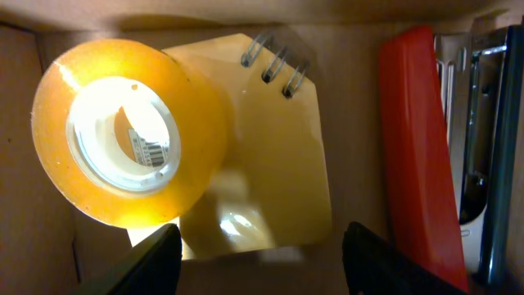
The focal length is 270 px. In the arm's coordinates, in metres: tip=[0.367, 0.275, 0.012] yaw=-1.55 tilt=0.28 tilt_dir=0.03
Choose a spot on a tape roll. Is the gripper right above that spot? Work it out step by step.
Tape roll: pixel (129, 128)
Where the gripper would land: (259, 236)
Gap right in the image ≈ -0.041 m
Gap up in the image ≈ 0.042 m
Image right, in the arm's axes = (cos(yaw), sin(yaw)) = (cos(-1.55), sin(-1.55)) = (0.021, -1.000)
Image up, in the arm's axes = (-sin(yaw), cos(yaw)) = (1.000, 0.021)
Move = gap right × image right + gap up × image up = -0.041 × (0.021, -1.000) + 0.042 × (1.000, 0.021) = (0.041, 0.042) m
New position = tip + move = (0.367, 0.275) + (0.041, 0.042) = (0.408, 0.317) m
Distance to move = √(0.041² + 0.042²) = 0.059 m
Lined up (within 0.02 m)? 0.059 ≥ 0.02, so no
